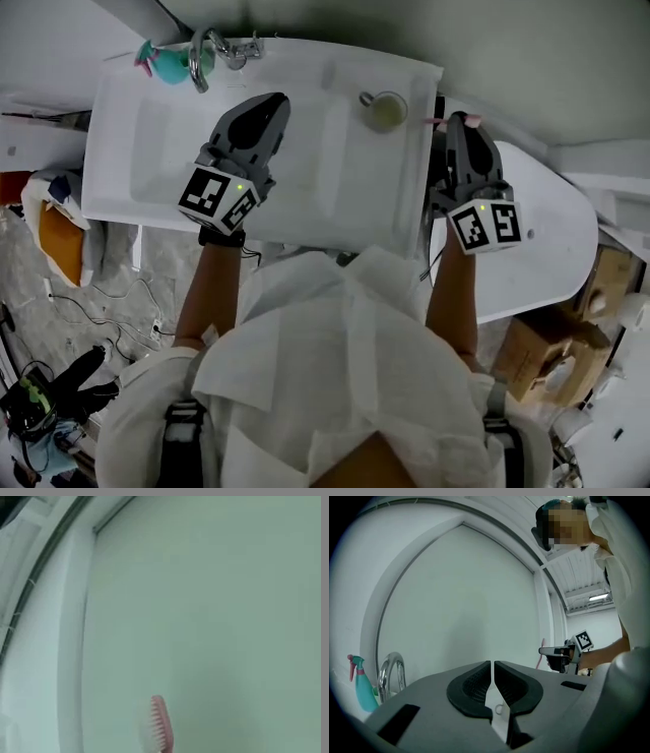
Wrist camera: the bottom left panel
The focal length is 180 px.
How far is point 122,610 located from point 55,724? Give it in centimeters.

55.2 cm.

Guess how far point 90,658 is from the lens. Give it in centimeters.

82.3 cm.

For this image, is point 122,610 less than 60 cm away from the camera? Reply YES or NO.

NO.

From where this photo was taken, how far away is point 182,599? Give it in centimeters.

59.8 cm.

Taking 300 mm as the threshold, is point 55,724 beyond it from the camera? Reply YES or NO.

YES.

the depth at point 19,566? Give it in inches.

71.8 in.

